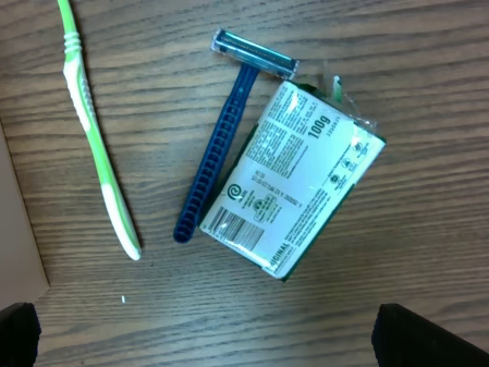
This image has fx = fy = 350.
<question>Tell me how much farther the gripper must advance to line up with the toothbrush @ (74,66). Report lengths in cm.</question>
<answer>12.8</answer>
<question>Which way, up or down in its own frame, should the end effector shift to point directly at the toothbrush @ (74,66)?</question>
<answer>up</answer>
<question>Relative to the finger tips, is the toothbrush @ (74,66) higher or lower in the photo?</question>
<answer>higher</answer>
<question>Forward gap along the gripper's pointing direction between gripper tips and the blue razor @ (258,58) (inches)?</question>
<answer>4.4</answer>
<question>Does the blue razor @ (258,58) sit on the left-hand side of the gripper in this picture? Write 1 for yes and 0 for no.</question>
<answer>0</answer>
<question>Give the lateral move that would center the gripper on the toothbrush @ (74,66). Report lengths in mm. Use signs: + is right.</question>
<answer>-68</answer>
